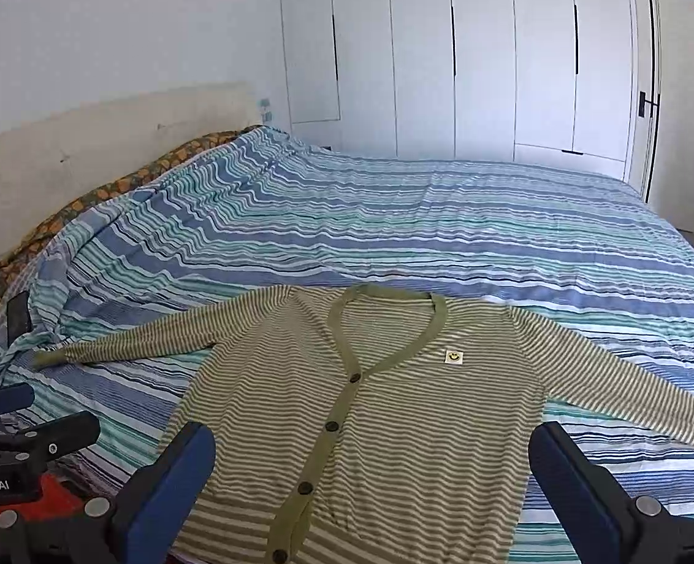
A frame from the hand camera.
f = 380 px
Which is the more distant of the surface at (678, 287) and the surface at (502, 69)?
the surface at (502, 69)
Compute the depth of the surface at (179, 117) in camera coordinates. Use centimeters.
131.3 centimeters
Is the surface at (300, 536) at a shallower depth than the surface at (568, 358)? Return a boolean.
true
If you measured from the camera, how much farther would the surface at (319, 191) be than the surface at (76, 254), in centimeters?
53.5 centimeters
